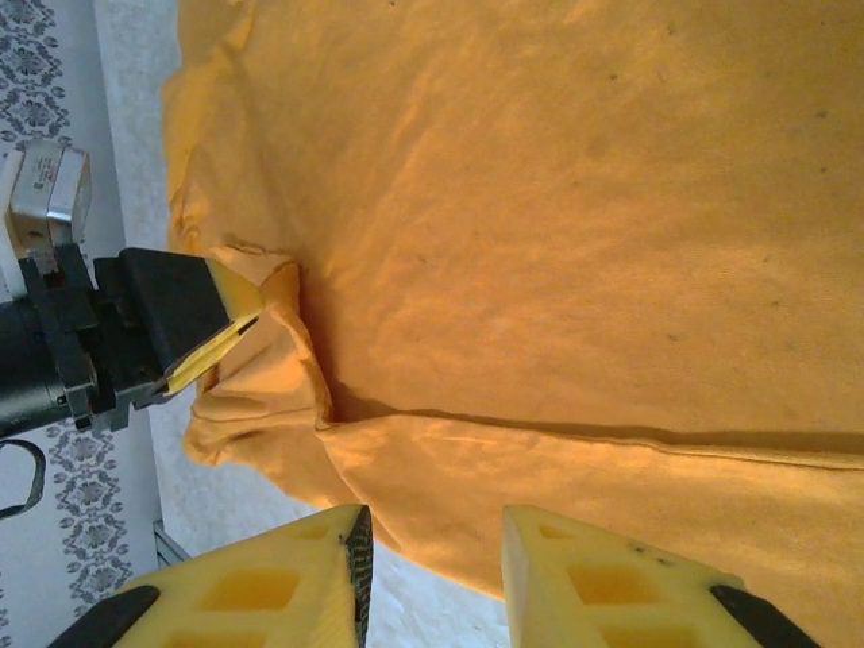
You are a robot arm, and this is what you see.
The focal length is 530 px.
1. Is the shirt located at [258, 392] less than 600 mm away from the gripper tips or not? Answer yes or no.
yes
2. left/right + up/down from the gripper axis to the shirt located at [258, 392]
left 128 mm / down 140 mm
